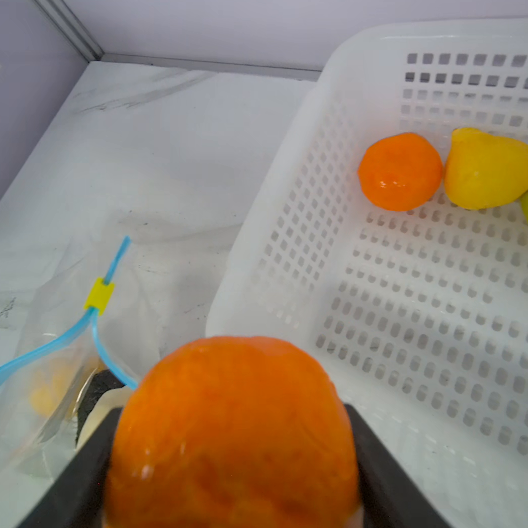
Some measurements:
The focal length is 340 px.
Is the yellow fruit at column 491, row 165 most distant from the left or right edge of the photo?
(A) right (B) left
(B) left

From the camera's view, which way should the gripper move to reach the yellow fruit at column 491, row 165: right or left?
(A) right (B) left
(A) right

